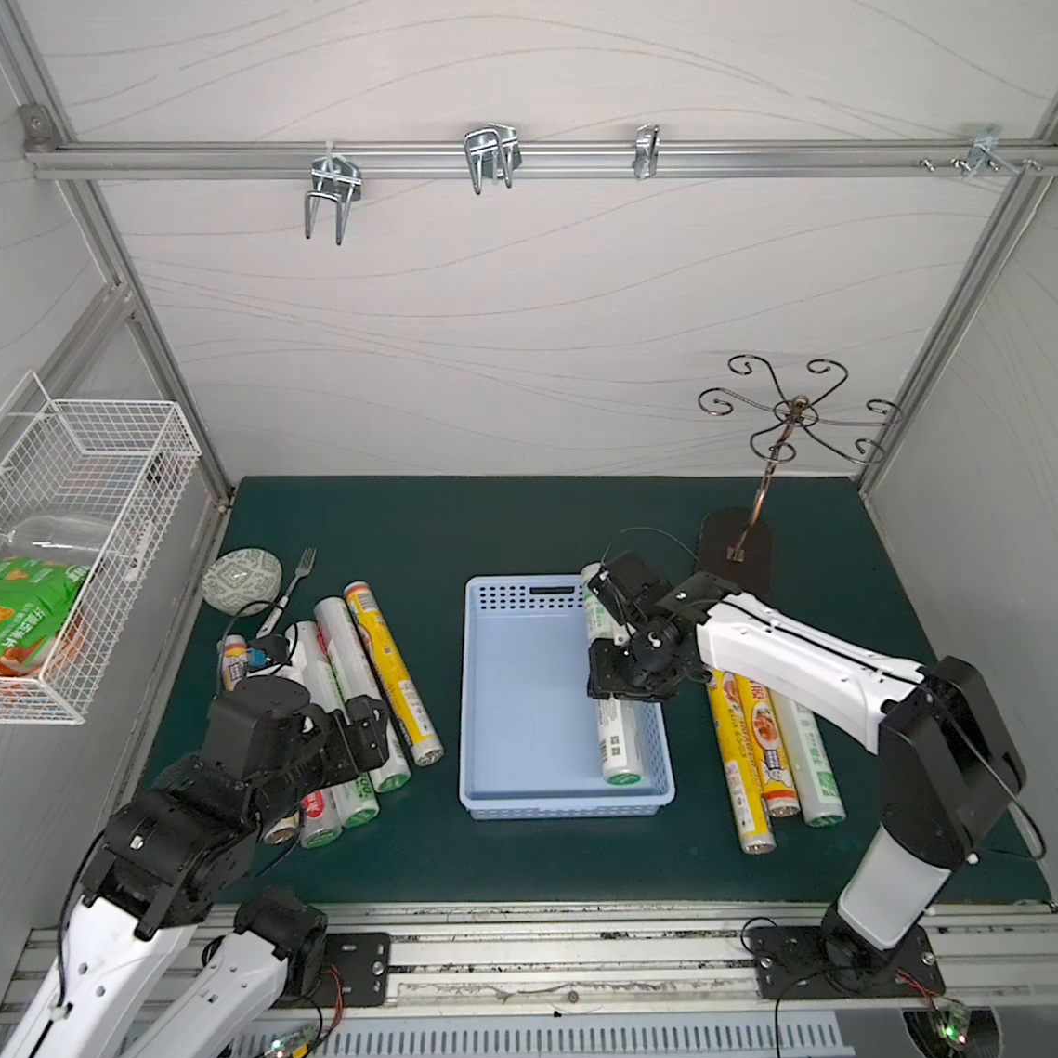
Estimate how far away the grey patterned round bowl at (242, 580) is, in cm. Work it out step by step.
Endpoints: (208, 566), (276, 594)
Physical size ≈ 11.0 cm
Size in the image = √((276 - 208)² + (594 - 566)²) = 74 px
Focal length ≈ 680 px
Depth = focal length · physical size / size in the image = 680 · 11.0 / 74 = 101.1 cm
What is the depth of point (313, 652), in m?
0.97
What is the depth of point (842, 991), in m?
0.73
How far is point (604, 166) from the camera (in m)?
0.81
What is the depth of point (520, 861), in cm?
82.5
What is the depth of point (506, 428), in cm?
116.4
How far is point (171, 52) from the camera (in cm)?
76.1
